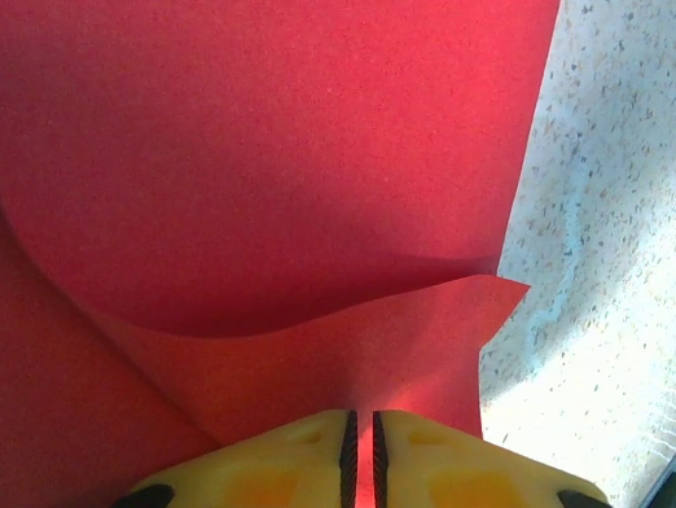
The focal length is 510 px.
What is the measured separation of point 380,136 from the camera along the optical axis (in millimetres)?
78

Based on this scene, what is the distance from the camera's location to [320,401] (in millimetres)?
85

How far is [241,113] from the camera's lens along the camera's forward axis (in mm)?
62

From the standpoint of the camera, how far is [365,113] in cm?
7.5

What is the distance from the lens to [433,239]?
0.307ft

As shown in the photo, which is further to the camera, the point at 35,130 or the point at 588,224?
the point at 588,224

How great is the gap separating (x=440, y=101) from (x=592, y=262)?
96 mm

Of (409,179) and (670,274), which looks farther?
(670,274)

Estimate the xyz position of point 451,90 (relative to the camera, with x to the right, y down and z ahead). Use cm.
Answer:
(2.0, -2.9, 8.7)

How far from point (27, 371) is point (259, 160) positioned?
0.116 ft

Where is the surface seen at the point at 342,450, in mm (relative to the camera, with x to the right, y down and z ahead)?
(1, 29, 75)

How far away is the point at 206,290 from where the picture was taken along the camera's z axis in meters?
0.07

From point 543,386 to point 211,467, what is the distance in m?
0.12

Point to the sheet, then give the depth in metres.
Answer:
[268,132], 0.065 metres

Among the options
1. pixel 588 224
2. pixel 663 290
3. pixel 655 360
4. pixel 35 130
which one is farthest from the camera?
pixel 655 360

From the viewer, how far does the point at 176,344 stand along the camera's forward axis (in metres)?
0.06

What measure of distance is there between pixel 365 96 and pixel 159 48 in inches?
1.20

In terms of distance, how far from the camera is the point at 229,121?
0.202 feet
